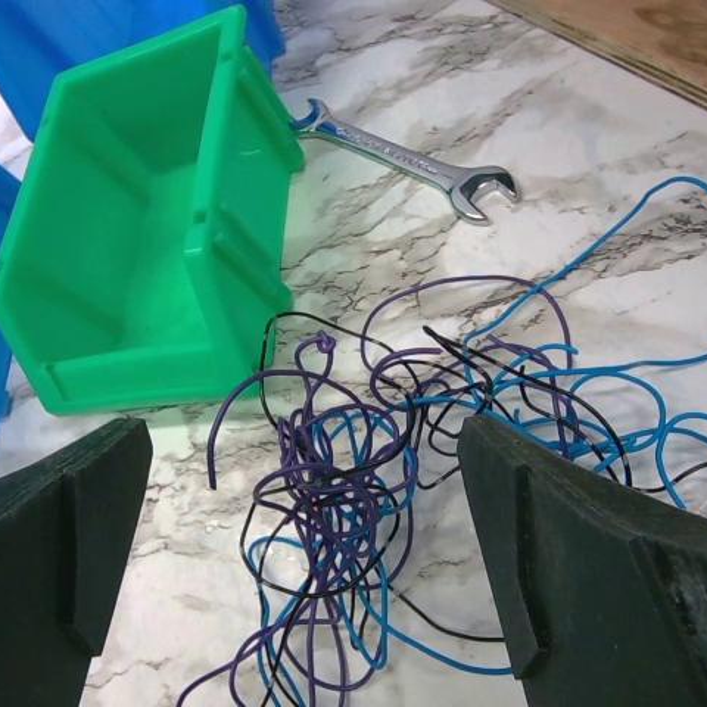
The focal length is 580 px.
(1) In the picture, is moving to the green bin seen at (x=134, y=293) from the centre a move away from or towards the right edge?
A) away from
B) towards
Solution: A) away from
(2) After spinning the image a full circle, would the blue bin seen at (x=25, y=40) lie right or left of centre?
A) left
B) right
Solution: A) left
